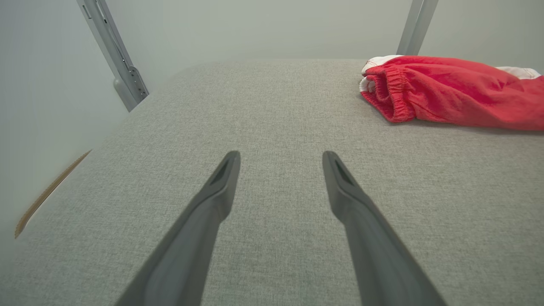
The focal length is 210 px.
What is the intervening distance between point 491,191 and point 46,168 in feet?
2.585

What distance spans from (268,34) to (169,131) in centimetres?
55.4

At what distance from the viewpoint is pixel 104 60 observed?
0.632 meters

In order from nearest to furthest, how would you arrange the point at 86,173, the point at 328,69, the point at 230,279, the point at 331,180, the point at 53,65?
1. the point at 331,180
2. the point at 230,279
3. the point at 86,173
4. the point at 328,69
5. the point at 53,65

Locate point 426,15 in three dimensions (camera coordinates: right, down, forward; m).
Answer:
(0.467, -0.393, 0.600)

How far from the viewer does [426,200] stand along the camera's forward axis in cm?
17.6

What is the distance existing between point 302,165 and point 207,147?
0.109 m

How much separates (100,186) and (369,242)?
0.258 m

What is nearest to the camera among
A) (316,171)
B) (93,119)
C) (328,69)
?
(316,171)

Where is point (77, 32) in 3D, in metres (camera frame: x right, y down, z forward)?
(-0.530, -0.309, 0.532)

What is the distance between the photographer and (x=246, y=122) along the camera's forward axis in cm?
26.4

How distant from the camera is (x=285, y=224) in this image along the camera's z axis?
0.171m

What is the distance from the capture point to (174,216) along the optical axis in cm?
18.0

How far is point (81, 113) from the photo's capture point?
21.86 inches

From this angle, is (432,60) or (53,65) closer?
(432,60)

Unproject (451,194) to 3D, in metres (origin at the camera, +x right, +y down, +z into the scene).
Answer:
(0.159, 0.043, 0.178)

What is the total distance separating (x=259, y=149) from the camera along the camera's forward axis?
22.7 cm

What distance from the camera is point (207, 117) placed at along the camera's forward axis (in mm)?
279

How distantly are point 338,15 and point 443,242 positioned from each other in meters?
0.671

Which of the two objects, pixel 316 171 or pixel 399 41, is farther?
pixel 399 41

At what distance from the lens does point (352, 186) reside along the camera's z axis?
8.2cm

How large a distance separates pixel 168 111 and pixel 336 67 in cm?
29.6
